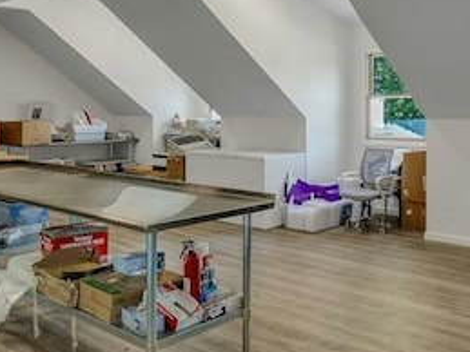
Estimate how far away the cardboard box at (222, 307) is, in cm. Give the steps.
Opposite edges: (203, 313), (241, 300)
Actual span ≈ 19.2 cm
Span in pixels = √((241 − 203)² + (313 − 300)²) = 40 px
Focal length ≈ 580 px
Distance = focal length × actual span ÷ span in pixels = 580 × 19.2 ÷ 40 = 278.4 cm
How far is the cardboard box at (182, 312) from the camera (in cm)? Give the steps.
Opposite edges: (157, 310), (203, 310)
Actual span ≈ 21.0 cm
Span in pixels = 203 − 157 = 46 px
Distance = focal length × actual span ÷ span in pixels = 580 × 21.0 ÷ 46 = 264.8 cm
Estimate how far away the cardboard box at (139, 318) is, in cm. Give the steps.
Opposite edges: (120, 320), (164, 320)
Actual span ≈ 19.7 cm
Span in pixels = 164 − 120 = 44 px
Distance = focal length × actual span ÷ span in pixels = 580 × 19.7 ÷ 44 = 259.7 cm
